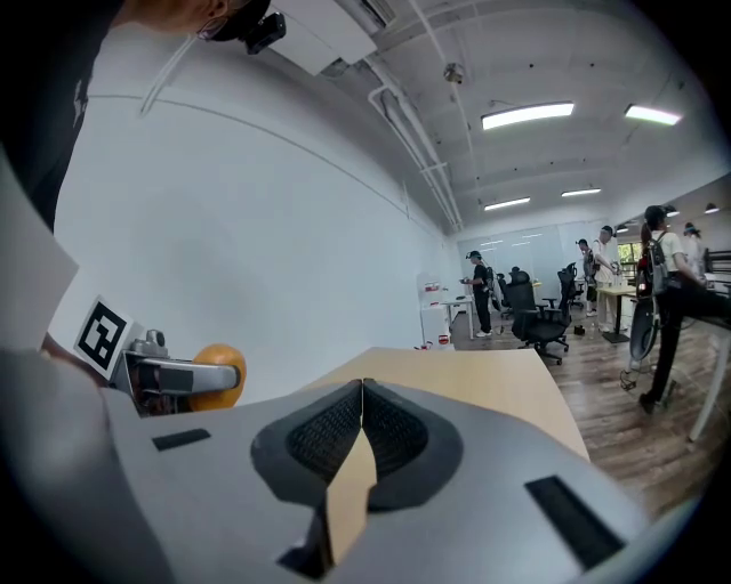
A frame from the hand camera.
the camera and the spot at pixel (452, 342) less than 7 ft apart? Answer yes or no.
No.
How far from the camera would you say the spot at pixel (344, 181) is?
Somewhere near 3.7 ft.
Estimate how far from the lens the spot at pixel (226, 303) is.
Close to 1.7 ft.
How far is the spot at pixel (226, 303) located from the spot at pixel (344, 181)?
Around 3.6 ft.
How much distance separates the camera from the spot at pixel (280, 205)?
Maybe 2.4 ft.
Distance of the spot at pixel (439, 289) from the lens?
Estimated at 6.5 ft.
